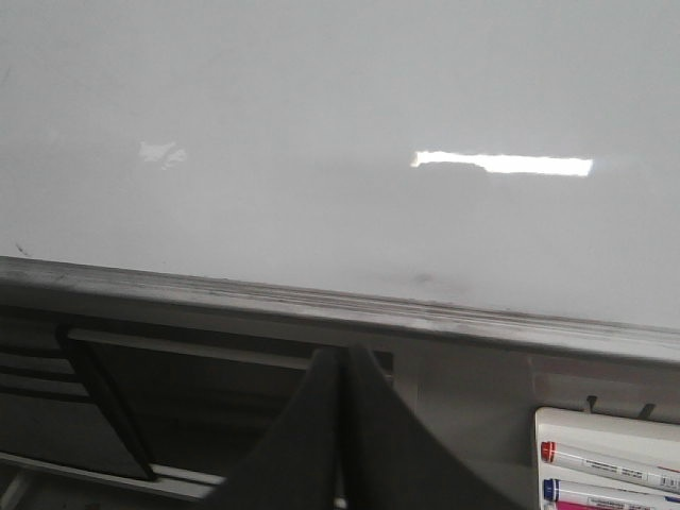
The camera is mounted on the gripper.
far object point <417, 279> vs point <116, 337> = point <116, 337>
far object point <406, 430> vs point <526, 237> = point <526, 237>
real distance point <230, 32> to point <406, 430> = 29.5 cm
